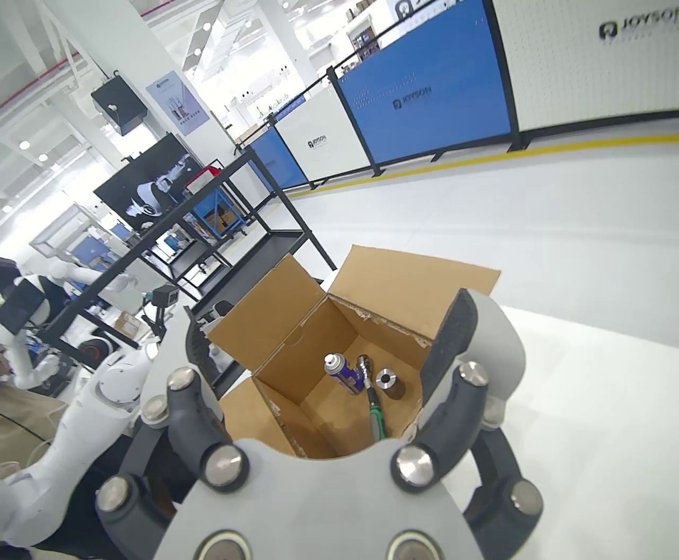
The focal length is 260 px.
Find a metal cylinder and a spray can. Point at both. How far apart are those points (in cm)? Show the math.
Metal cylinder: pixel (388, 382), depth ≈ 47.5 cm
Spray can: pixel (338, 368), depth ≈ 46.1 cm
Offset across the image ≈ 9.8 cm
Depth offset = 47.5 − 46.1 = 1.4 cm
Total distance = √(offset across the image² + depth offset²) = √(9.8² + 1.4²) = 9.9 cm
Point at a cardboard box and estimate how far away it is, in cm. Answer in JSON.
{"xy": [385, 306], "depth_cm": 42.8}
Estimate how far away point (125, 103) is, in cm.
267.4
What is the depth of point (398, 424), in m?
0.444
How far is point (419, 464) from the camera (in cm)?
5.3
